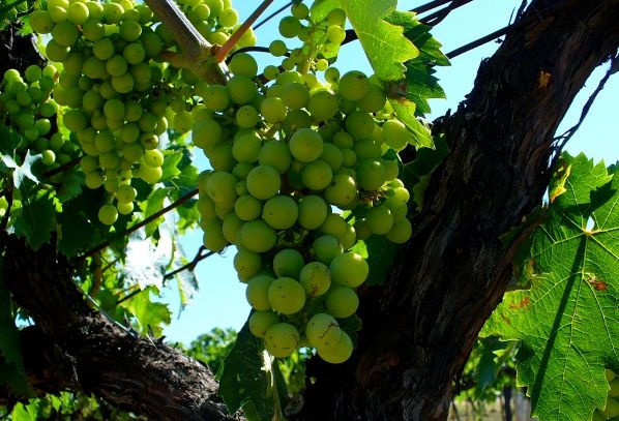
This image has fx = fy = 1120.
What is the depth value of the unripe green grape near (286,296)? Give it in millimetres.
It's roughly 551 mm from the lens.
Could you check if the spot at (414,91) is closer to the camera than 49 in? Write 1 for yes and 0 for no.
1
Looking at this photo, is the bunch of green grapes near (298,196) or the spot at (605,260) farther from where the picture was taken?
the spot at (605,260)
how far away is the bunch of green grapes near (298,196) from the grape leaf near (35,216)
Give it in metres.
I get 0.348 m.
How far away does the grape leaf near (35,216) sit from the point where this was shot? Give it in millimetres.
Close to 888 mm.
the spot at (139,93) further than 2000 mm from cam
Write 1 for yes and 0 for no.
0
